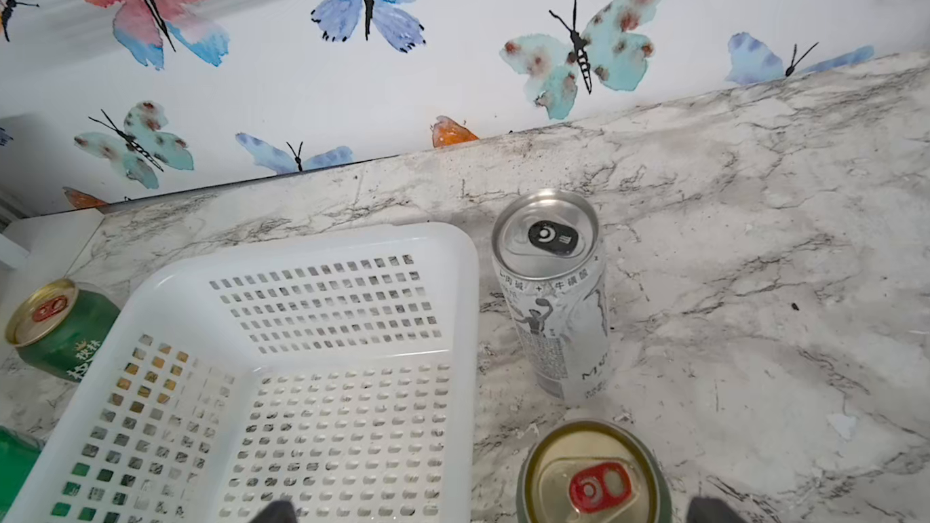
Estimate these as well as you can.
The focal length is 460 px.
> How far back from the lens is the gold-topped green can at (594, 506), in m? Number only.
0.181
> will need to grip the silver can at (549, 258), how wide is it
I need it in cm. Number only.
4.8
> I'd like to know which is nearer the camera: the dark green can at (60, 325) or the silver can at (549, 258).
silver can
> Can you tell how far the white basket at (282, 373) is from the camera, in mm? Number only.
385
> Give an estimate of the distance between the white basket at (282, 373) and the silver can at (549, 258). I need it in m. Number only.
0.276
